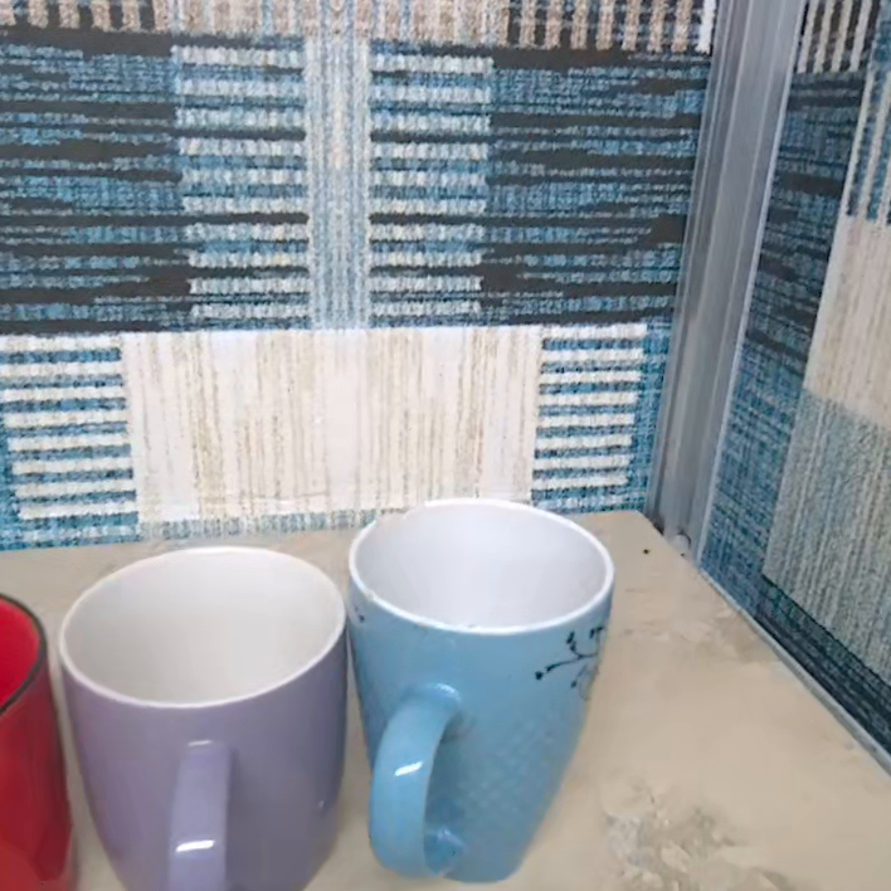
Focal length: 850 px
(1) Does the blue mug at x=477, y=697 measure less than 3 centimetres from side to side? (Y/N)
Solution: N
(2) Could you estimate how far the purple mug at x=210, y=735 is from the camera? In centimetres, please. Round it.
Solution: ~22 centimetres
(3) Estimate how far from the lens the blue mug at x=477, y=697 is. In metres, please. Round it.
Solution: ~0.23 metres
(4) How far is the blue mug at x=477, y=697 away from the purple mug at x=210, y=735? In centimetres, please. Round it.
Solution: ~7 centimetres
